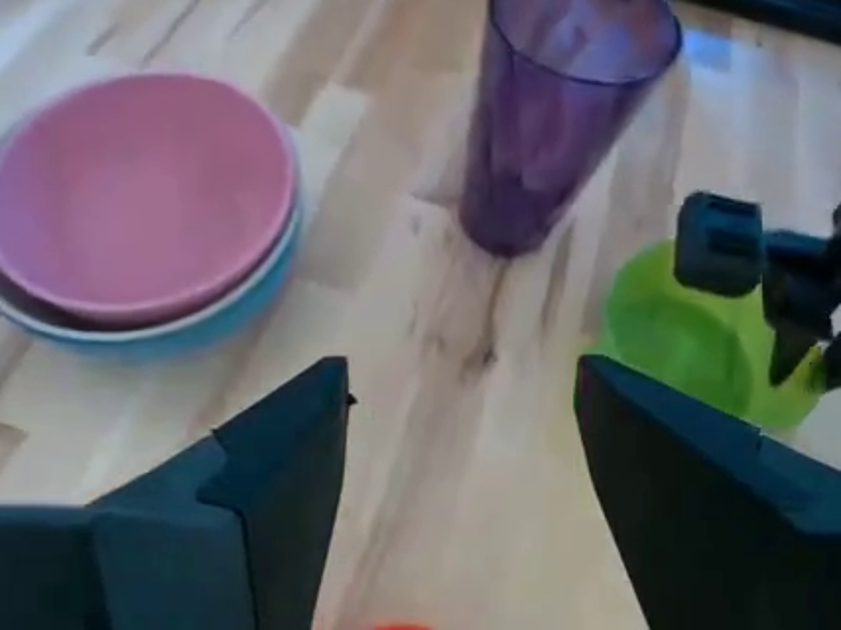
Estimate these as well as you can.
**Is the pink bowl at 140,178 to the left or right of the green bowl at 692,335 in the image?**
Left.

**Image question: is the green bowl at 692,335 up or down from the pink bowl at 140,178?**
Down.

